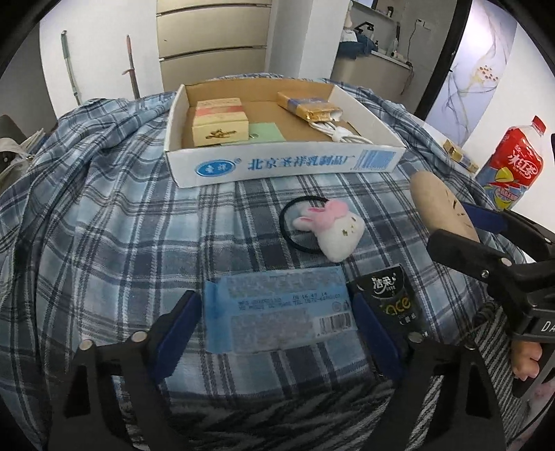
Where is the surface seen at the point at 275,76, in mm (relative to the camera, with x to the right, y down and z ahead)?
(-3, -284, 309)

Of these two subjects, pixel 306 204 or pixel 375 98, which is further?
pixel 375 98

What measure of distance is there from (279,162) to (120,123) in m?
0.226

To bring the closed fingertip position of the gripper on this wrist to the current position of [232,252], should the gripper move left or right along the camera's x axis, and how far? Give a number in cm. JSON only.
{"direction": "left", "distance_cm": 3.1}

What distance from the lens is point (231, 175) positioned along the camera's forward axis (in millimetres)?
170

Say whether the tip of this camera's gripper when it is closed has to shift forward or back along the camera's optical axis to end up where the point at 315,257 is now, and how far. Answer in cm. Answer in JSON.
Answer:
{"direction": "forward", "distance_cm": 2.2}

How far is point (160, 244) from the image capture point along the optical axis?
0.141 m

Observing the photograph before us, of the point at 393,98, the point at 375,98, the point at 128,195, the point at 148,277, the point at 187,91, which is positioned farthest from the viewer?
the point at 393,98

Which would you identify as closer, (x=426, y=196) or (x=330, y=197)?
(x=426, y=196)

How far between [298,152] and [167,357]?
0.166 metres

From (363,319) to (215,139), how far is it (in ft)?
0.649

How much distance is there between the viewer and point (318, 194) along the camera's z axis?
0.617 feet

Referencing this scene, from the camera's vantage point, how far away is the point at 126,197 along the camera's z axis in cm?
15.5

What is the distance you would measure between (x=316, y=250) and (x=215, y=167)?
101mm

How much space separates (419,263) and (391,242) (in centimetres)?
3.5

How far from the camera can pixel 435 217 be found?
96mm

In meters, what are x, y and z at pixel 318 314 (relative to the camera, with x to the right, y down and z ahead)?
(0.021, 0.042, 0.104)

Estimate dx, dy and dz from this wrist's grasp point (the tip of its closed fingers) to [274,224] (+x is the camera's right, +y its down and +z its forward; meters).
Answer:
(-0.002, -0.042, 0.033)

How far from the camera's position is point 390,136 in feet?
0.693

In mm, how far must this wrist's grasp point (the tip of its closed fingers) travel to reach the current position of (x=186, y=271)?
62

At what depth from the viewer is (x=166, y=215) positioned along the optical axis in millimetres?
157

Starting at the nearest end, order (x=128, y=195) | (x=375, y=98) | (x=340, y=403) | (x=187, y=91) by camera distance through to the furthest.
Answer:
1. (x=340, y=403)
2. (x=128, y=195)
3. (x=187, y=91)
4. (x=375, y=98)

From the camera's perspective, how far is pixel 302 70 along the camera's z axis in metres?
1.011

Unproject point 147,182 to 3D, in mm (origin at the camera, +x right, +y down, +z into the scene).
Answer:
(-126, -50, 174)

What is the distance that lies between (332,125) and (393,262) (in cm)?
18.8

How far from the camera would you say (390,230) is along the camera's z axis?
17.6 cm

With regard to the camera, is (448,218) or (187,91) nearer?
(448,218)
